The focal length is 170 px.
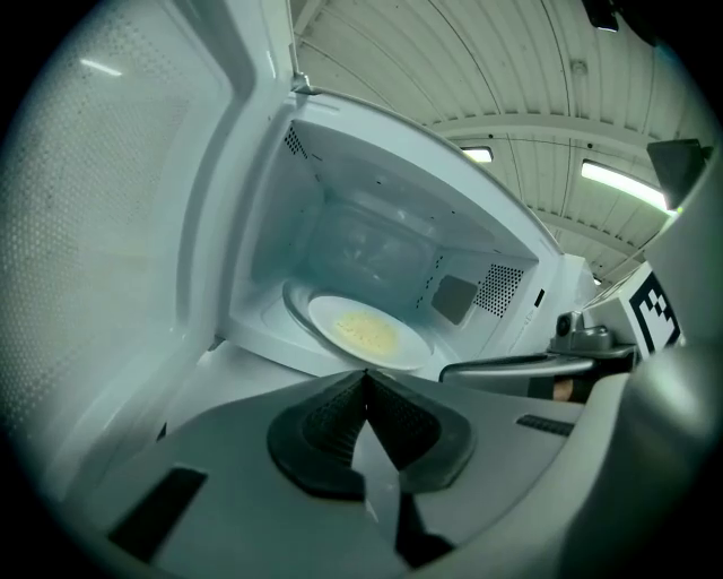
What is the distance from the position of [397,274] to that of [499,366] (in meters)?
0.32

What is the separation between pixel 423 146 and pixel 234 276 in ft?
0.60

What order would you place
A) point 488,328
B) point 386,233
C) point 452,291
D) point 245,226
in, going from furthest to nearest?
point 386,233 → point 452,291 → point 488,328 → point 245,226

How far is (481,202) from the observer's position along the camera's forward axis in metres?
0.12

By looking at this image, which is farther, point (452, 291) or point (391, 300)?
point (391, 300)

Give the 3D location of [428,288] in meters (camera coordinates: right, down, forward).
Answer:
(0.144, 0.002, 0.363)

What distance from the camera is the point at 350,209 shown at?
1.146 feet

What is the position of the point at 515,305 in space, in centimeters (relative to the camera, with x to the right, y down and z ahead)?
(17.3, 2.0, 15.7)

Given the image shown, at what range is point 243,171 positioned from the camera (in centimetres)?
8.9

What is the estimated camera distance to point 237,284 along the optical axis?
0.13 m

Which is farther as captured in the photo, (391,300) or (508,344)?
(391,300)

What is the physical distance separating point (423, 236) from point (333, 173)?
23.5 cm

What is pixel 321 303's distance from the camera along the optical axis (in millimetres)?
209

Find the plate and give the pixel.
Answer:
[367,334]

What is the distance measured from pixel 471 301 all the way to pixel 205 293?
1.000 ft

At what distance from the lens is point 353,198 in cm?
30.7

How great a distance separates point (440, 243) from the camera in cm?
34.9

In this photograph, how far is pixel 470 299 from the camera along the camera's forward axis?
0.23m
